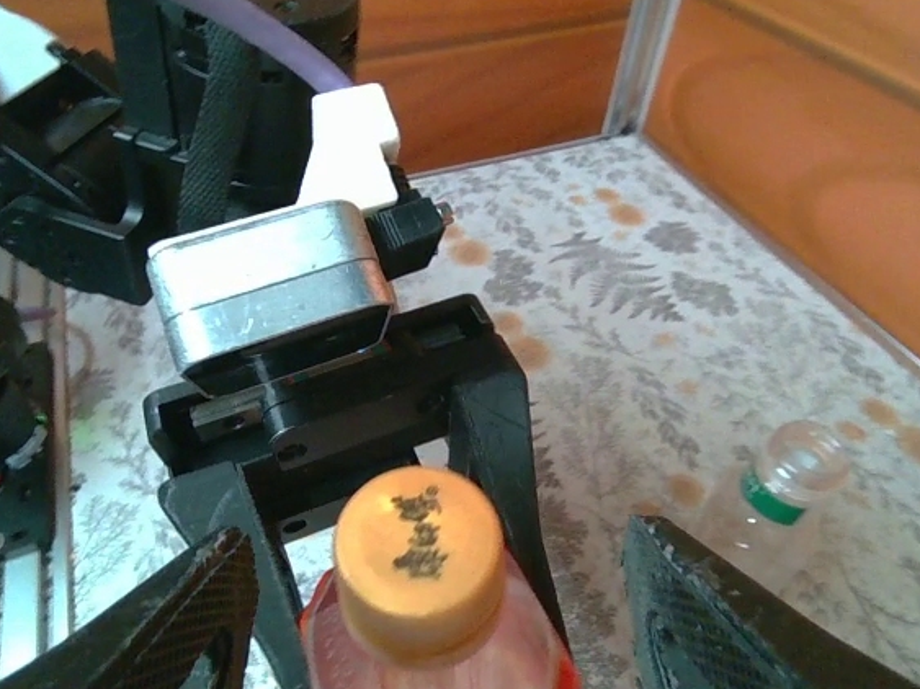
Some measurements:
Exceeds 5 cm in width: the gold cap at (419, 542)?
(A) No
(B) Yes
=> (A)
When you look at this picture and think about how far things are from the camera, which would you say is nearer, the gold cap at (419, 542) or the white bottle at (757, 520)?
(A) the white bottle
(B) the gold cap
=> (B)
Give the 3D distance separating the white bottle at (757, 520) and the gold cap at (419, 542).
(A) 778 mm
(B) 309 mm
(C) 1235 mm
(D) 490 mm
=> (B)
